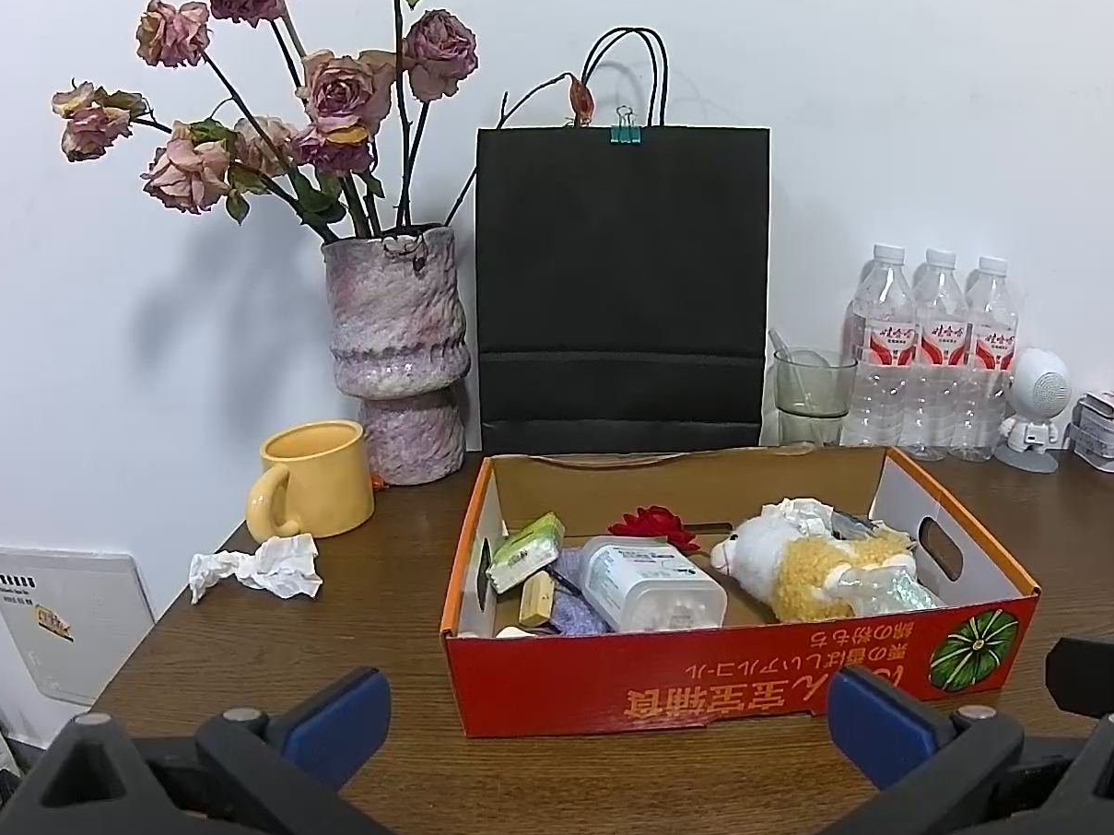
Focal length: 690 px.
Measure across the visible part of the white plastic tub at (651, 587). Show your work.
Real span ≈ 8.8 cm
Edge pixels: (579, 585), (719, 585)
Span in the image = 719 − 579 = 140 px
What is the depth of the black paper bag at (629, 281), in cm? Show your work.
Real span ≈ 25.3 cm
Edge pixels: (475, 280), (768, 282)
Span in the image = √((768 − 475)² + (282 − 280)²) = 293 px
Depth = focal length × real span / span in the image = 690 × 25.3 / 293 = 59.6 cm
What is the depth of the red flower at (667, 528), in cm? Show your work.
Real span ≈ 5.4 cm
Edge pixels: (622, 516), (696, 537)
Span in the image = √((696 − 622)² + (537 − 516)²) = 77 px
Depth = focal length × real span / span in the image = 690 × 5.4 / 77 = 48.4 cm
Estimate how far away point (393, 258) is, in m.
0.548
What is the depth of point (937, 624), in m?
0.336
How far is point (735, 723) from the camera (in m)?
0.363
